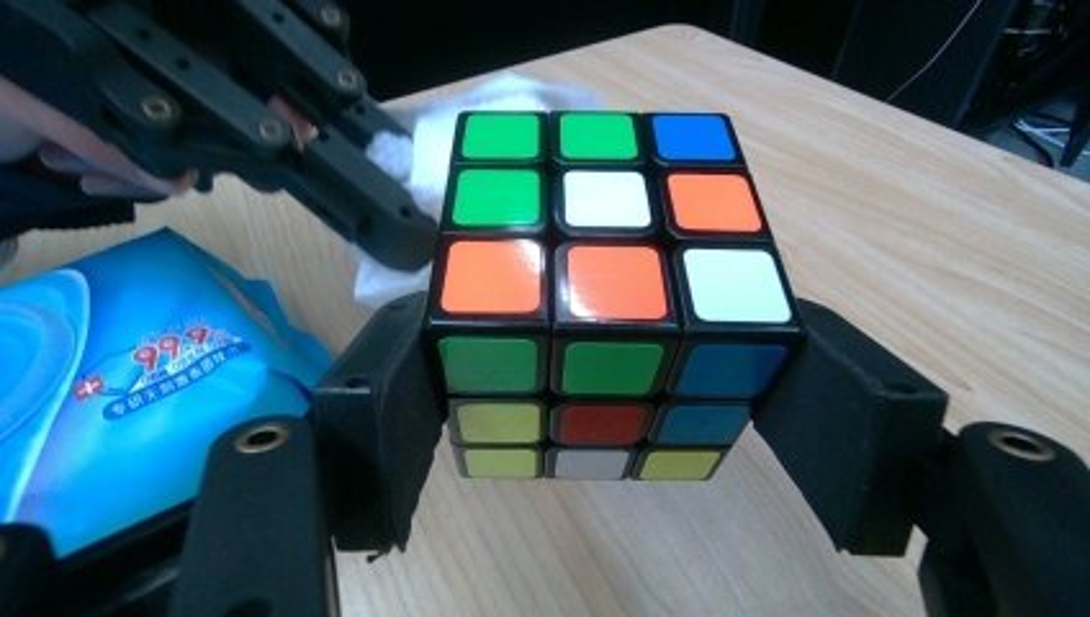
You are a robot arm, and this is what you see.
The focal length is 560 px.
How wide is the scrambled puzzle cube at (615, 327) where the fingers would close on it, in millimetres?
50
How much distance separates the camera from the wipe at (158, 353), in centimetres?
16.5
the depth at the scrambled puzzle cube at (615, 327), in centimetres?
7.3
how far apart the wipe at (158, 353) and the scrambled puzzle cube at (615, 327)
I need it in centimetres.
15.5
